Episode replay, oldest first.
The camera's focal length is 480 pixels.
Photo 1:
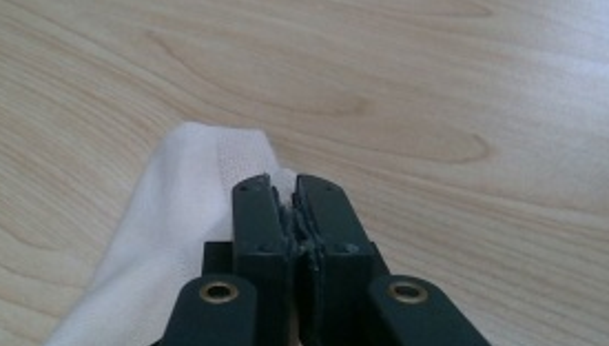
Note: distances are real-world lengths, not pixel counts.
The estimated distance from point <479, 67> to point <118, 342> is 5.9 inches.
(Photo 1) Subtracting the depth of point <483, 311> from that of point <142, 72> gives 2.2 inches.
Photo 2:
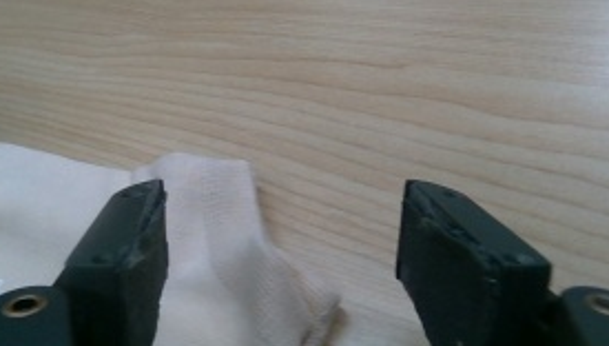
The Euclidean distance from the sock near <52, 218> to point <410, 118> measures 5.2 inches.
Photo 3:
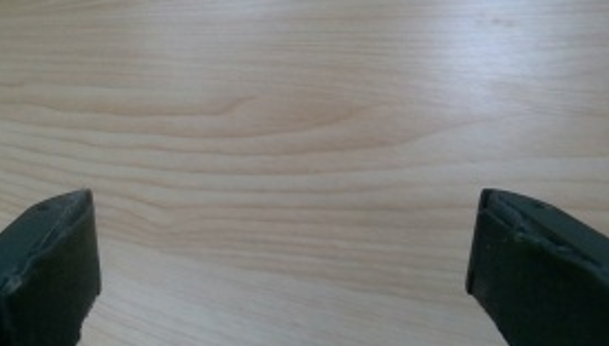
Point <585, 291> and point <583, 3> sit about 8.1 inches from each other.
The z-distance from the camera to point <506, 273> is 3.5 inches.
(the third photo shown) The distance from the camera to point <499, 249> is 3.6 inches.
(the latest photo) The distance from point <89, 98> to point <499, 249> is 8.2 inches.
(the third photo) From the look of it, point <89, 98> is 9.2 inches from the camera.
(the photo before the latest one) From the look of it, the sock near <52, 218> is 6.4 inches from the camera.
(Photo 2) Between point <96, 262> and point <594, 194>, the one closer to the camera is point <96, 262>.
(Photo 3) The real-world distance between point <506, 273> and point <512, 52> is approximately 6.1 inches.
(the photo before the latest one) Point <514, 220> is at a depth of 5.6 inches.
